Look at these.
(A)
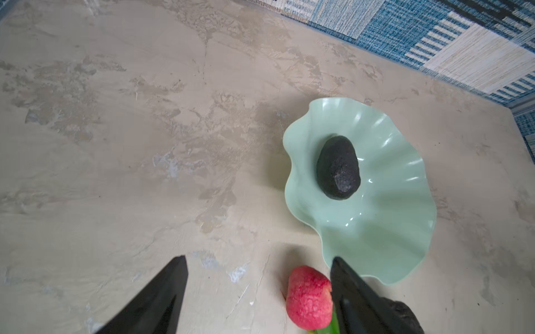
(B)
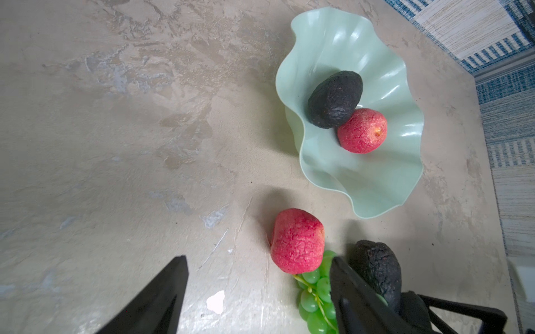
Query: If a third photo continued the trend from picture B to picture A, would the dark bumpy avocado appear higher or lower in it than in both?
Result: Lower
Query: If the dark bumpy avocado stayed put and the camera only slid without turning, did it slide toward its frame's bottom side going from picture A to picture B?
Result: Yes
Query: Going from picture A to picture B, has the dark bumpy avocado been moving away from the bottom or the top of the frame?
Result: The bottom
